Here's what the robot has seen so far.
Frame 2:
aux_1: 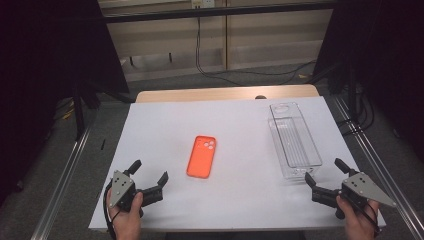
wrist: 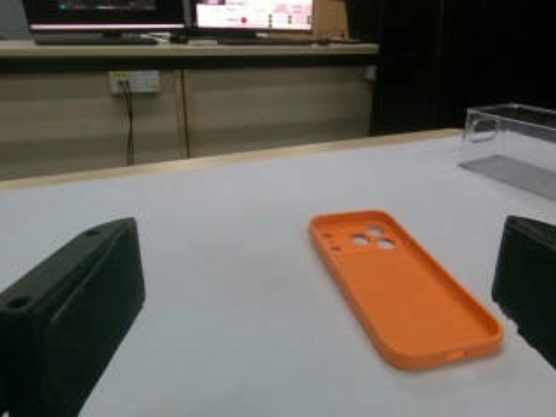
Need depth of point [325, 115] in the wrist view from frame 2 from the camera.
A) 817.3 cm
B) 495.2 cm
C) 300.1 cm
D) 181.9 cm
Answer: D) 181.9 cm
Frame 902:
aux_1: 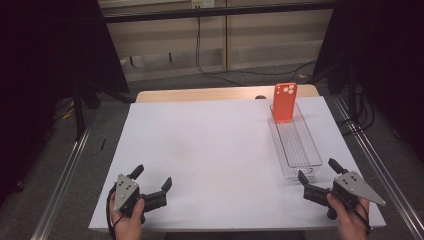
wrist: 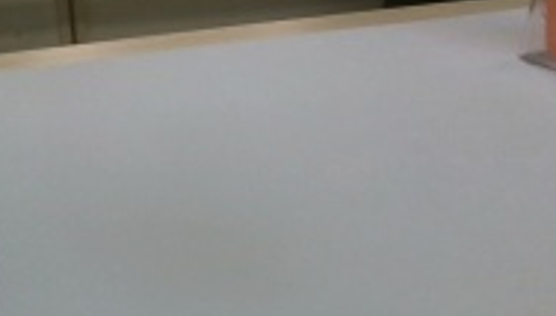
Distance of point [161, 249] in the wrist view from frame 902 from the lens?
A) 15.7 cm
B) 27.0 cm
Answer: B) 27.0 cm
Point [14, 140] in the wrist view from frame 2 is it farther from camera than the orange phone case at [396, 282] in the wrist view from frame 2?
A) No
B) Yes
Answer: B) Yes
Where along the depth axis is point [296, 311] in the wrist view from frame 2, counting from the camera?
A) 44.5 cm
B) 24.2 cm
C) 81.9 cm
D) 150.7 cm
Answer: B) 24.2 cm
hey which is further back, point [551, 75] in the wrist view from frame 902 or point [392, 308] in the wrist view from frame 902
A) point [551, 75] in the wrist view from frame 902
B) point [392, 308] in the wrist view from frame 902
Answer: A) point [551, 75] in the wrist view from frame 902
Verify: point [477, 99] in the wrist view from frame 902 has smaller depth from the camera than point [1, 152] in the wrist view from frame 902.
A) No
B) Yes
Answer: A) No
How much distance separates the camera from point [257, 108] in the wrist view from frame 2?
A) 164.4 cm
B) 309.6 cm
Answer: A) 164.4 cm
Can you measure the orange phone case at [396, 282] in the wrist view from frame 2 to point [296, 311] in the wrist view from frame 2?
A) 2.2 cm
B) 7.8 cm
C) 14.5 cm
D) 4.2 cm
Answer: B) 7.8 cm
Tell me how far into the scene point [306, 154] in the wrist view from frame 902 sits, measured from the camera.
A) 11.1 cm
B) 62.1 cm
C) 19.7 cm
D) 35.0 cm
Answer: D) 35.0 cm
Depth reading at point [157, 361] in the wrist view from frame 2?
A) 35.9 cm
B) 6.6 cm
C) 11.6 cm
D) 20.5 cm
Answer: D) 20.5 cm
